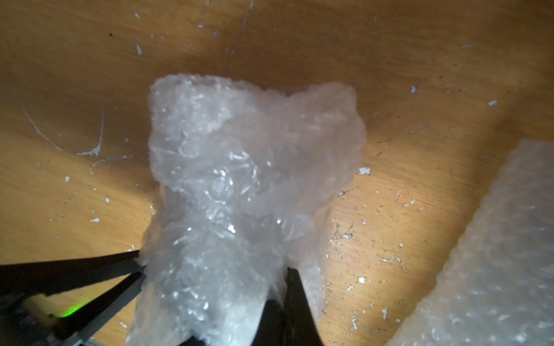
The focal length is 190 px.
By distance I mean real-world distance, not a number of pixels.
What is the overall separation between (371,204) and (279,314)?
0.107 metres

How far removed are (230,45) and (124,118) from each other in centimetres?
10.9

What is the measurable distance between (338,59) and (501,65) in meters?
0.093

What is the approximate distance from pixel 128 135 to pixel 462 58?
0.248 m

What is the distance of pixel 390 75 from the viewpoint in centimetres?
12.4

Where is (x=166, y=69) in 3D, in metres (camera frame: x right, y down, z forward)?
(-0.086, -0.073, 0.147)

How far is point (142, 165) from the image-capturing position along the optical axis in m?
0.172

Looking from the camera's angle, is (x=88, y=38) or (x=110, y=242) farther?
(x=110, y=242)

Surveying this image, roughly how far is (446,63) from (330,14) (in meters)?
0.076

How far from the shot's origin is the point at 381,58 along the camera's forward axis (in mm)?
122

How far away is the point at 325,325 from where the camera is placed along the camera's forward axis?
0.185 meters

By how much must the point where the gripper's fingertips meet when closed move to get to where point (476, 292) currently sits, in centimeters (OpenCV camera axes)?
(10.0, 0.6, 0.3)

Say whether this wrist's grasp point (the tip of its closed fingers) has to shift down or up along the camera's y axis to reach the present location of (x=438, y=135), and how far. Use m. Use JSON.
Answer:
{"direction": "up", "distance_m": 0.073}

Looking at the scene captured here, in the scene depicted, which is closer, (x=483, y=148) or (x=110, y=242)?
(x=483, y=148)

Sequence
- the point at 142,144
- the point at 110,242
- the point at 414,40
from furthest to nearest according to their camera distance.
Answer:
the point at 110,242 → the point at 142,144 → the point at 414,40

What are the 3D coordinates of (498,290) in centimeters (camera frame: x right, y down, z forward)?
(10.3, 5.2, 9.1)

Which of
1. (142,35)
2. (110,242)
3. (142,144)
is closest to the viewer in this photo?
(142,35)

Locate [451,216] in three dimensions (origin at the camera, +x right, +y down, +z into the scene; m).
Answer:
(0.124, 0.030, 0.140)

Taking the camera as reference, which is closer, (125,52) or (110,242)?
(125,52)

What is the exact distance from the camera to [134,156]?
0.564ft

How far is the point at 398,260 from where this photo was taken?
0.508 ft

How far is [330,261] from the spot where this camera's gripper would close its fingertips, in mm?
86

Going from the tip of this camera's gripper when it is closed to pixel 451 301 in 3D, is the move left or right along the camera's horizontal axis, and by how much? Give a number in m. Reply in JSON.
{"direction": "right", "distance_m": 0.097}

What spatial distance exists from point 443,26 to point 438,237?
0.430 feet

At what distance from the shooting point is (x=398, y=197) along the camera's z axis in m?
0.142

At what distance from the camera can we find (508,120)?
0.391 ft

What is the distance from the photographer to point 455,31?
0.113 meters
